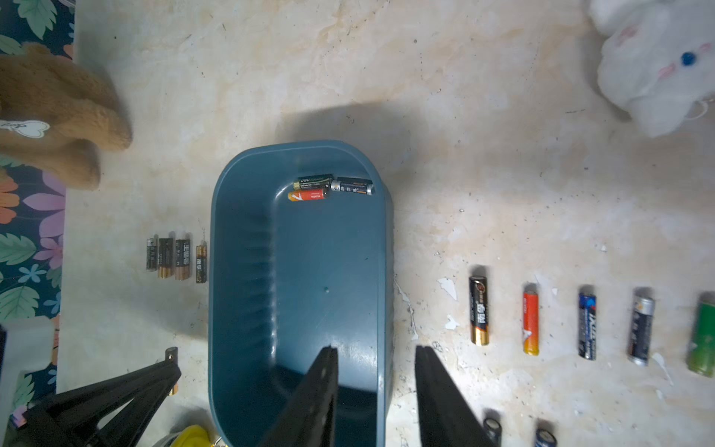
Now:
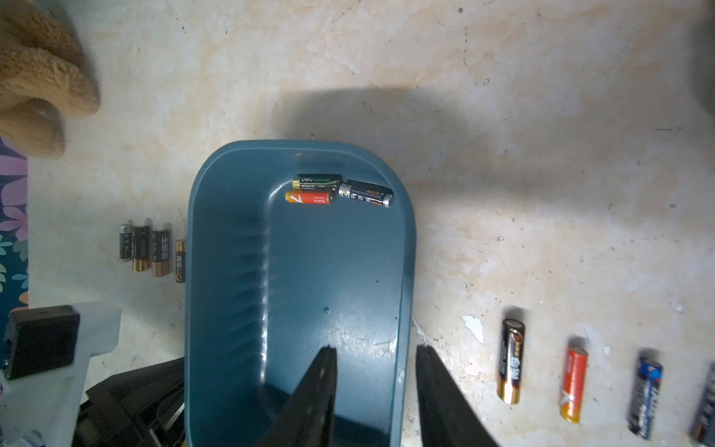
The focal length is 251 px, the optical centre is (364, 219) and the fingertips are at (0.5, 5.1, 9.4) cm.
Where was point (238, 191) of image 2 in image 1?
[250, 193]
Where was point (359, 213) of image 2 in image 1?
[348, 202]
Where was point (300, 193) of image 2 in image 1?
[300, 192]
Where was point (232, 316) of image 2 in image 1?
[245, 304]
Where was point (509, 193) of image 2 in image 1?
[465, 173]
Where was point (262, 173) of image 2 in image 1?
[269, 177]
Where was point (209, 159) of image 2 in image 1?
[228, 165]
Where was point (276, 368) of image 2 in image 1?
[285, 347]
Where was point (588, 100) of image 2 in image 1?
[514, 96]
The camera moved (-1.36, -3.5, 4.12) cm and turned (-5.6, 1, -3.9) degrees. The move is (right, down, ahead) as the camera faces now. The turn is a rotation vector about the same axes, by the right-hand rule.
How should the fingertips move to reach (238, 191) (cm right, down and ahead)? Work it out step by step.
Same point in image 1: (250, 193)
Lens distortion: small
Without the rotation = (250, 193) rotated by (5.6, -1, 3.9) degrees = (246, 159)
Parallax in y = 159 − 191 = -32 px
Pixels from centre = 159 − 219 = -60 px
Depth = (focal length × move down − pixels from centre × move ahead) / parallax = (251 × (-3.5) − (-60) × 4.12) / (-32) = (-878.5 − (-247.2)) / (-32) = -631.3 / (-32) = 19.7 cm
Right of the camera = (x − centre x) × depth / focal length = (238 − 364) × 19.7 / 251 = -9.9 cm
Down from the camera = (y − centre y) × depth / focal length = (191 − 219) × 19.7 / 251 = -2.2 cm
From the fingertips = (right, down, depth) − fingertips = (-9.9, -2.2, 19.7) − (0.5, 5.1, 9.4) = (-10.4, -7.3, 10.3) cm
Between the fingers? no
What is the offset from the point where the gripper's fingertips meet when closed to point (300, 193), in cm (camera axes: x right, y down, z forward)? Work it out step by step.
Same point in image 1: (300, 192)
Lens distortion: small
Without the rotation = (300, 192) rotated by (5.6, -1, 3.9) degrees = (297, 162)
Parallax in y = 162 − 193 = -31 px
Pixels from centre = 162 − 219 = -57 px
Depth = (focal length × move down − pixels from centre × move ahead) / parallax = (251 × (-3.5) − (-57) × 4.12) / (-31) = (-878.5 − (-234.84)) / (-31) = -643.66 / (-31) = 20.8 cm
Right of the camera = (x − centre x) × depth / focal length = (300 − 364) × 20.8 / 251 = -5.3 cm
Down from the camera = (y − centre y) × depth / focal length = (193 − 219) × 20.8 / 251 = -2.2 cm
From the fingertips = (right, down, depth) − fingertips = (-5.3, -2.2, 20.8) − (0.5, 5.1, 9.4) = (-5.8, -7.3, 11.4) cm
Between the fingers? no
